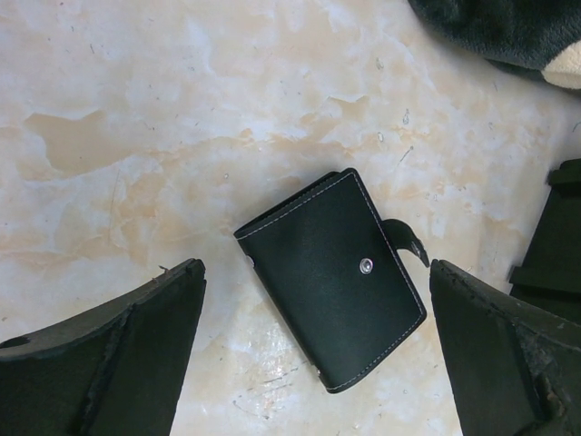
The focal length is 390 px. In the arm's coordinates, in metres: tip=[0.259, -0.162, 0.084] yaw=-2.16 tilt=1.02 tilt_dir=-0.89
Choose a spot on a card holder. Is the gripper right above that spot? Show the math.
Card holder: pixel (321, 245)
Going straight down, the gripper lands at: (270, 264)
Gap right in the picture ≈ 0.028 m
Gap up in the picture ≈ 0.009 m
Picture right, in the arm's axes = (cos(yaw), sin(yaw)) = (cos(-2.16), sin(-2.16)) = (-0.556, -0.831)
Picture up, in the arm's axes = (-sin(yaw), cos(yaw)) = (0.831, -0.556)
Move = gap right * picture right + gap up * picture up = 0.028 * (-0.556, -0.831) + 0.009 * (0.831, -0.556) = (-0.008, -0.028) m
Target = tip + move = (0.259, -0.162) + (-0.008, -0.028) = (0.251, -0.190) m
Distance to move = sqrt((-0.008)^2 + (-0.028)^2) = 0.029 m
Lined up (within 0.02 m)? 0.029 >= 0.02, so no
